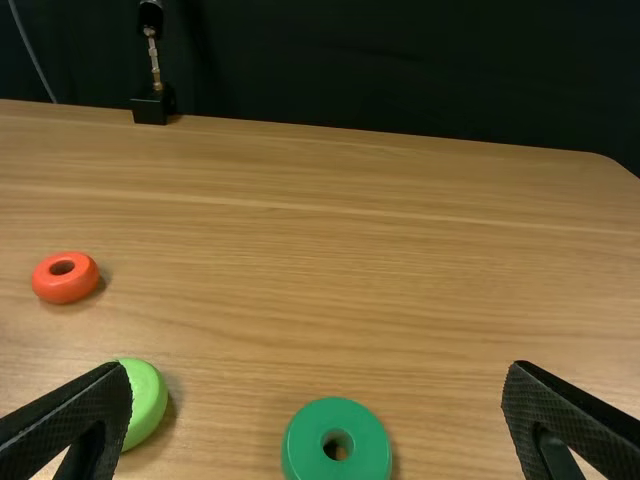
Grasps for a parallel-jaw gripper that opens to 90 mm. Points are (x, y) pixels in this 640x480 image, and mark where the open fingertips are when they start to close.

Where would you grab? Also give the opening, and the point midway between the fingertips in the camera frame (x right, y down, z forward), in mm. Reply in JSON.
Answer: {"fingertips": [[19, 302], [114, 268]], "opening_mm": 66, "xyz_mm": [-186, 33, 294]}

